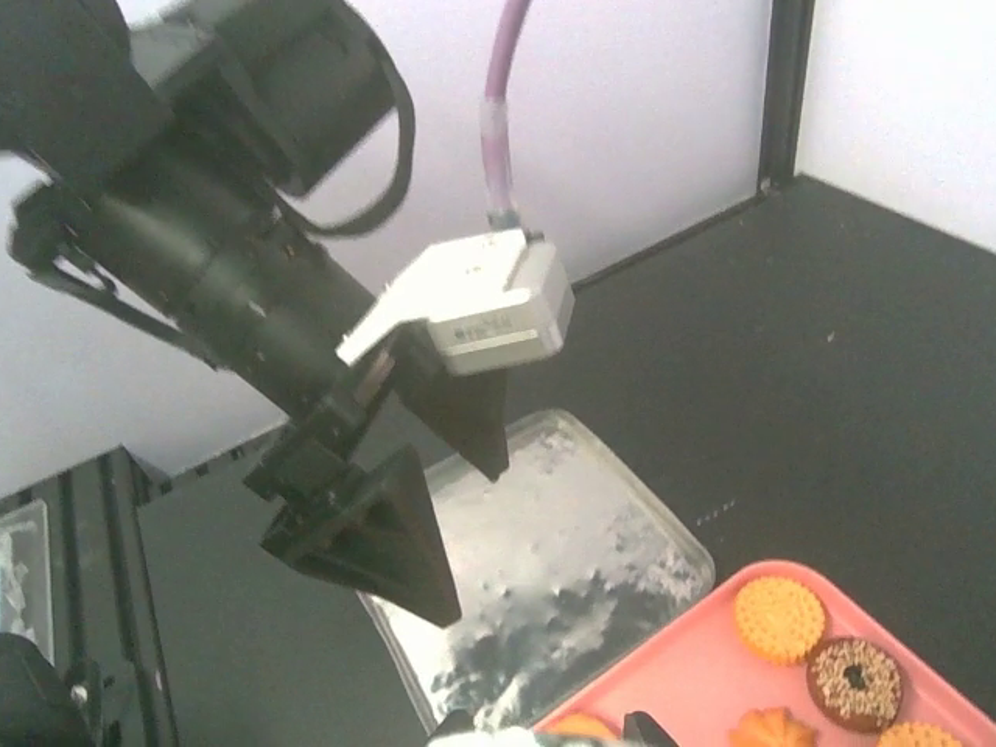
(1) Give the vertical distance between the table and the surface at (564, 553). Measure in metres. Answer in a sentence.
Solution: Its height is 0.000 m.
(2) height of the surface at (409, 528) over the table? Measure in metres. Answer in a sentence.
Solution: It's 0.176 m up.
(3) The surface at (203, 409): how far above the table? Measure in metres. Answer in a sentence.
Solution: Its height is 0.000 m.
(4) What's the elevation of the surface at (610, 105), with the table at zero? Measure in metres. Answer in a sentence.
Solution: Its height is 0.125 m.
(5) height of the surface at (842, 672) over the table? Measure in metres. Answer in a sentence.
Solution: Its height is 0.018 m.
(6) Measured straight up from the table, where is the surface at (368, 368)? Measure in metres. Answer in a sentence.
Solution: It's 0.231 m up.
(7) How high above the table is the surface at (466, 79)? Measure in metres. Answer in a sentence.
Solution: It's 0.189 m up.
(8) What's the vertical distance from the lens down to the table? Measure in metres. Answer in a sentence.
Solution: The camera is at 0.365 m.
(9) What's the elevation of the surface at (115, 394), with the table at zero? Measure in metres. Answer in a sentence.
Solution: Its height is 0.048 m.
